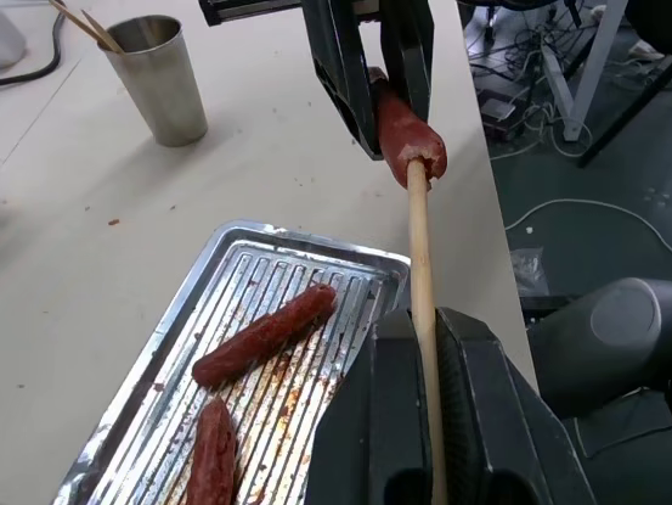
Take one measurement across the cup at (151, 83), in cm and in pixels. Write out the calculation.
True size ≈ 5.1 cm
Opposite edges: (126, 90), (192, 72)
Size in pixels = √((192 − 126)² + (90 − 72)²) = 68 px
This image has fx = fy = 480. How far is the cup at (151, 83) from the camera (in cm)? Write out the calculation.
Distance from the camera = focal length × true size / size in pixels = 480 × 5.1 / 68 = 36.0 cm
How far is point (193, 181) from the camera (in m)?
0.390
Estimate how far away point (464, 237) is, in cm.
33.5
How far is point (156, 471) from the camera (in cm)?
23.4
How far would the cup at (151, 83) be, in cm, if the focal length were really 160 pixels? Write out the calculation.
Distance from the camera = focal length × true size / size in pixels = 160 × 5.1 / 68 = 12.0 cm
